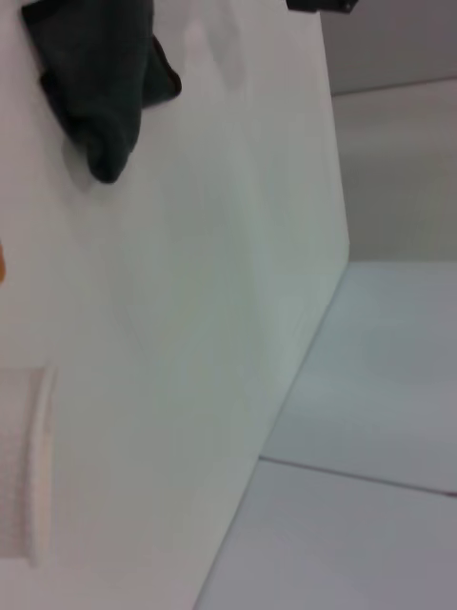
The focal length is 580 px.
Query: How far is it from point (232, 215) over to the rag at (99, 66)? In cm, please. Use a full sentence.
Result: Point (232, 215) and the rag at (99, 66) are 21.7 cm apart.
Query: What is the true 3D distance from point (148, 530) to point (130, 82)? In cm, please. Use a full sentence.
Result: Measured point to point, point (148, 530) and point (130, 82) are 29.0 cm apart.
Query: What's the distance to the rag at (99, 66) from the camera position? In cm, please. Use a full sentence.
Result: The rag at (99, 66) lies at roughly 29.9 cm from the camera.
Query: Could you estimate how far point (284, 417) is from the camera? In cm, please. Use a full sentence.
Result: Point (284, 417) has a depth from the camera of 61.4 cm.
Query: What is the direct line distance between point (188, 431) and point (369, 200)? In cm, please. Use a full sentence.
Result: Point (369, 200) lies at a distance from point (188, 431) of about 89.4 cm.
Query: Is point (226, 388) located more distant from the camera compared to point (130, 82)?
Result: yep
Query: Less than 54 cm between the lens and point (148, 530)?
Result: yep
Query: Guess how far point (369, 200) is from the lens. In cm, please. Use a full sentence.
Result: The estimated depth of point (369, 200) from the camera is 121.3 cm.
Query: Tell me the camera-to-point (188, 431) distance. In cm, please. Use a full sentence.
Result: Seen from the camera, point (188, 431) lies at a depth of 44.8 cm.
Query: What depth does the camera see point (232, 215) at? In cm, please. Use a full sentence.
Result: From the viewpoint of this photo, point (232, 215) is 49.9 cm away.
